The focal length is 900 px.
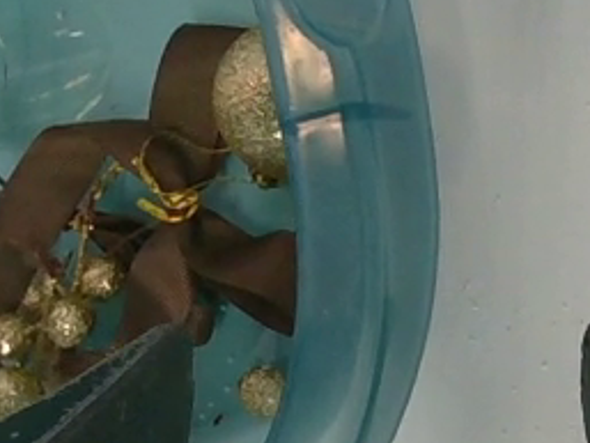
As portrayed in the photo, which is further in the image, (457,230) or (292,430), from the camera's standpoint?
(457,230)

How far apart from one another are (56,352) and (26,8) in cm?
11.3

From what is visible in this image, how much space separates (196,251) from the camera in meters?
0.23

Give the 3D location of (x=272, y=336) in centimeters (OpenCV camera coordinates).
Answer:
(-0.7, 3.1, 24.5)

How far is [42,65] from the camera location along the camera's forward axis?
0.29 m

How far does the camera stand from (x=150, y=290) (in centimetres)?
23.6

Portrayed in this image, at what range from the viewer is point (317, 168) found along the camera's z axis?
0.470ft

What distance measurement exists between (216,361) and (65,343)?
41 millimetres

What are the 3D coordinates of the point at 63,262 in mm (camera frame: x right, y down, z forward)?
(-66, 12, 262)

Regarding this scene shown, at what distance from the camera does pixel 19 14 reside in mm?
299

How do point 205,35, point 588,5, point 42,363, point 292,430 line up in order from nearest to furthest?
point 292,430, point 588,5, point 205,35, point 42,363

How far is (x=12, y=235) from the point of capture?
10.20 inches

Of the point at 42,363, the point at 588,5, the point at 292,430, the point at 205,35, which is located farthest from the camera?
the point at 42,363

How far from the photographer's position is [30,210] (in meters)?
0.26

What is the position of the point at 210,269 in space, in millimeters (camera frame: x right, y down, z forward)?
(-22, 12, 230)

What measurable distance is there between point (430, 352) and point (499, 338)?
1.9 centimetres

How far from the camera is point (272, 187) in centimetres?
23.7

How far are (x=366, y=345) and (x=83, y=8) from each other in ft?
0.59

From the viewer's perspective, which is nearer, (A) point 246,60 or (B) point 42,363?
(A) point 246,60

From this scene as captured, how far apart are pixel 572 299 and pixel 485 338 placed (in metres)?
0.02

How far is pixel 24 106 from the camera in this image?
29.8cm

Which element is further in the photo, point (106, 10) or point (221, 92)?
point (106, 10)
